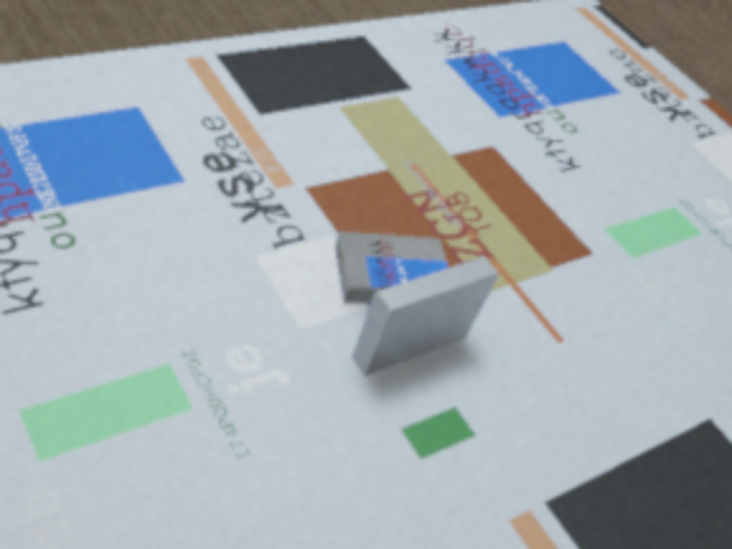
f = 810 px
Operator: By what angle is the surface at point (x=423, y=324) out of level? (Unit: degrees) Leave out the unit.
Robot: 90
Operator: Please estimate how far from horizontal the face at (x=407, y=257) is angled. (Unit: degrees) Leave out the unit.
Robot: 0
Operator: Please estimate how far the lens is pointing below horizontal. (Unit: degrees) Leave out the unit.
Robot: 45
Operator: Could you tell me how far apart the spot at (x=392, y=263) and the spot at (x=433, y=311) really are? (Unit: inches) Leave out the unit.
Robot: 2
